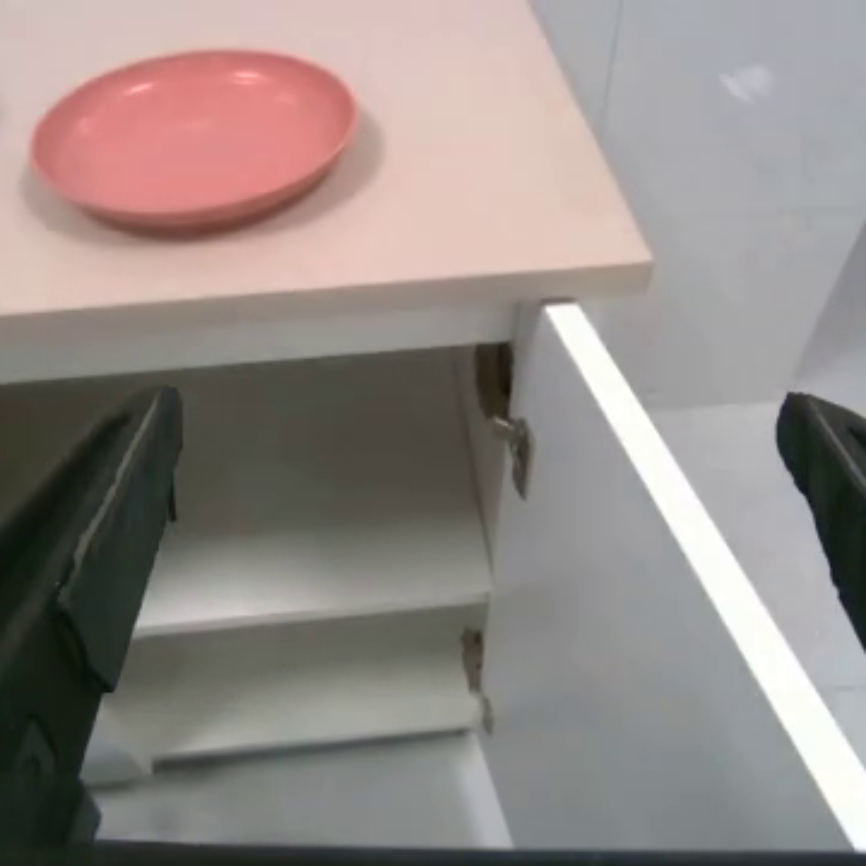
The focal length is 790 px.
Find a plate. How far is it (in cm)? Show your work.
Location: (193, 138)
Edge pixels: (31, 157), (355, 128)
Apparent size = √((355 - 31)² + (157 - 128)²) = 325 px
Physical size ≈ 16.1 cm
Distance = focal length × physical size / apparent size = 790 × 16.1 / 325 = 39.1 cm
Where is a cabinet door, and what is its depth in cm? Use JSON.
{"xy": [708, 600], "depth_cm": 27.9}
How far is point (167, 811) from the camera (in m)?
0.90
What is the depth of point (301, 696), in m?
0.86
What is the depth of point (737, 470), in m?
1.21
